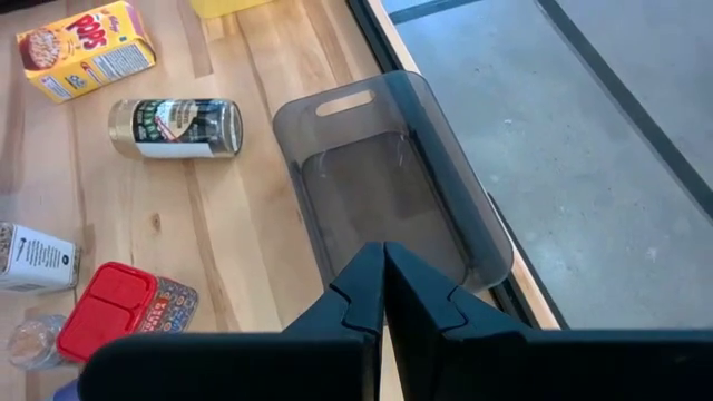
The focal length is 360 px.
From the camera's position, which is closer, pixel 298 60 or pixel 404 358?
pixel 404 358

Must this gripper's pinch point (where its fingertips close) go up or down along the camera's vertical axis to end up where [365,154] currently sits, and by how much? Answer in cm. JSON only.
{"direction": "up", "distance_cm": 6.6}

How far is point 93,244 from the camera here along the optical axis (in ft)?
1.157

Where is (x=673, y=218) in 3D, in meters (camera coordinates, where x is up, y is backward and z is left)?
(-0.066, -1.221, -1.082)

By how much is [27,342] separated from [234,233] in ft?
0.554

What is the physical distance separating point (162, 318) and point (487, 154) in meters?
1.262

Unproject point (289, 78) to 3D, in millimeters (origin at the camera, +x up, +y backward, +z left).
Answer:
(141, -423, 77)

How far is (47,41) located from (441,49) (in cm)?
140.7

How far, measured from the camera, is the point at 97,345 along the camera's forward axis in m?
0.241

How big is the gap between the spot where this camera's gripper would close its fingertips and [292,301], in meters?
0.239

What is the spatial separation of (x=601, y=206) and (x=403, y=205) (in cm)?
119.9

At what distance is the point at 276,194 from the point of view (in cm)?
36.8

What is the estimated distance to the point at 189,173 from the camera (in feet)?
1.246

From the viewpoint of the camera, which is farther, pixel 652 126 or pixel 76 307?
pixel 652 126

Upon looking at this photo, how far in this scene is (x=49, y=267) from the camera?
0.308 meters

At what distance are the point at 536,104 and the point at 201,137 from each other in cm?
140.9

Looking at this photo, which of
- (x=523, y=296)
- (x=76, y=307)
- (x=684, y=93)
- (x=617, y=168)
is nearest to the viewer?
(x=76, y=307)

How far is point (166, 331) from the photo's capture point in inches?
11.44

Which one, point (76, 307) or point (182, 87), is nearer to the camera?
point (76, 307)

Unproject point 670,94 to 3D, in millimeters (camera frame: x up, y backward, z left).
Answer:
(414, -1412, -1238)

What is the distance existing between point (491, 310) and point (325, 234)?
29.0 centimetres

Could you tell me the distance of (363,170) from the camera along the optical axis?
0.375m

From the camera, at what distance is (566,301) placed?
1.134 metres

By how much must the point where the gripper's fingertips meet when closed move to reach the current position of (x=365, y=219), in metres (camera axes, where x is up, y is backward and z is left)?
(-0.001, -0.245, 0.000)

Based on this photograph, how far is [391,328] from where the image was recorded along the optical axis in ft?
0.298

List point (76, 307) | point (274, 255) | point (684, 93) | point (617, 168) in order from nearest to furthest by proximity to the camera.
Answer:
point (76, 307)
point (274, 255)
point (617, 168)
point (684, 93)

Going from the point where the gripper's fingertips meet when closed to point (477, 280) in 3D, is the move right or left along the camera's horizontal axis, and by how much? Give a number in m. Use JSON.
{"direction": "right", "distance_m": 0.099}
